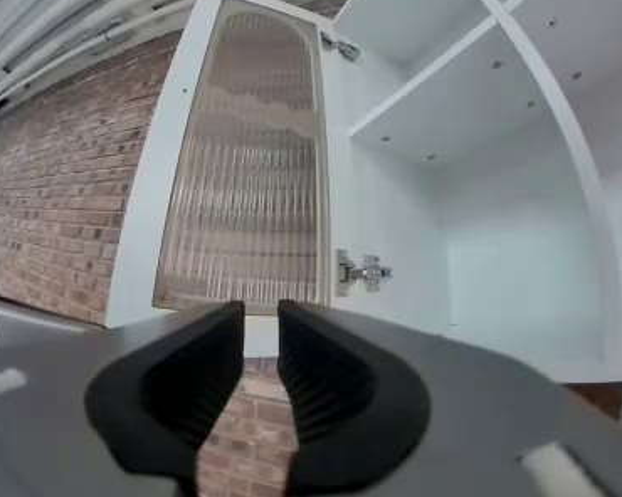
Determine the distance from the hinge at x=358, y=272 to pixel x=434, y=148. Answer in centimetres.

about 26.8 centimetres

